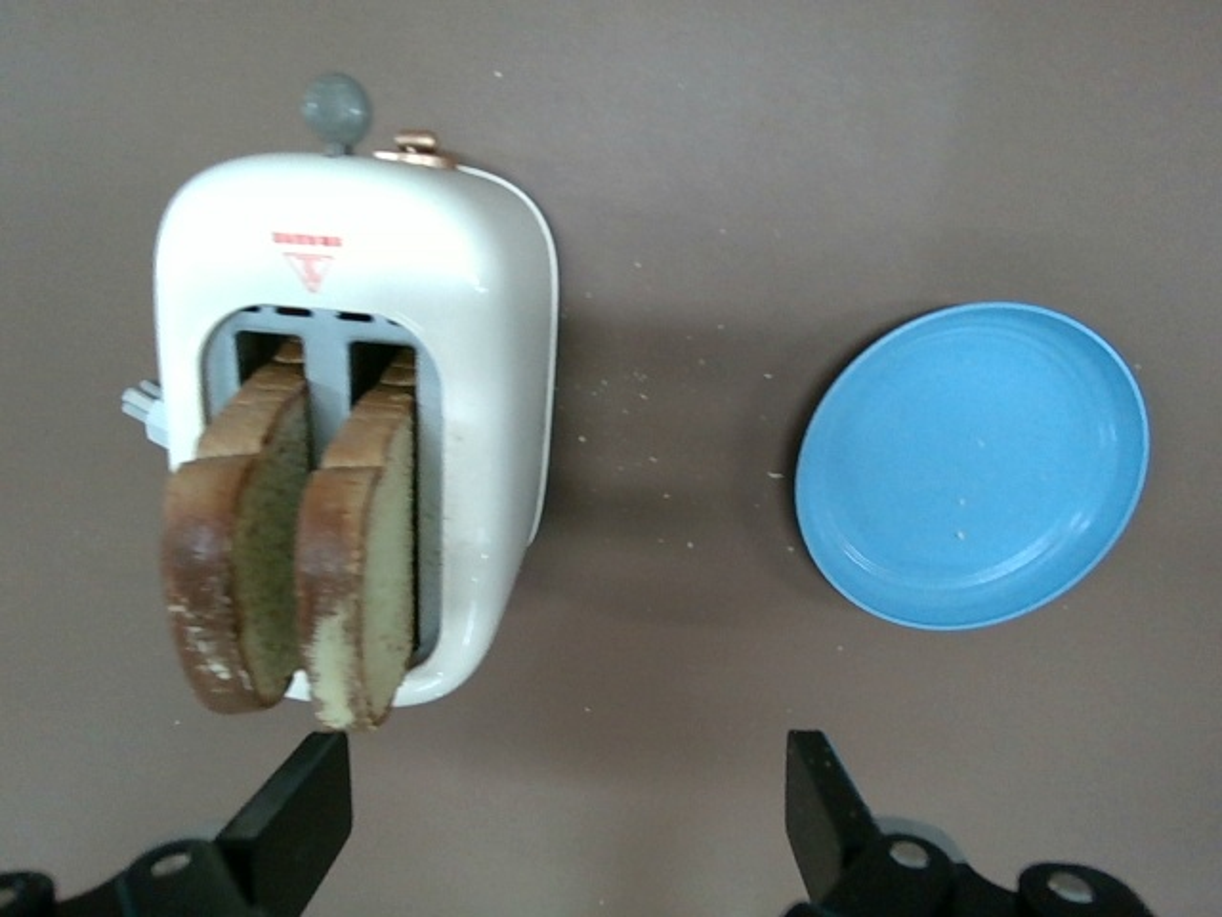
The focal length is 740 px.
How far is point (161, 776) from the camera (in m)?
0.536
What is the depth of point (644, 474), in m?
0.449
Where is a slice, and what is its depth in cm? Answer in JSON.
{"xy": [231, 501], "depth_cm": 21.9}
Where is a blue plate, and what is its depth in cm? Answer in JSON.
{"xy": [974, 459], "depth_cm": 43.6}
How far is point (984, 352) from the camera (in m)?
0.413
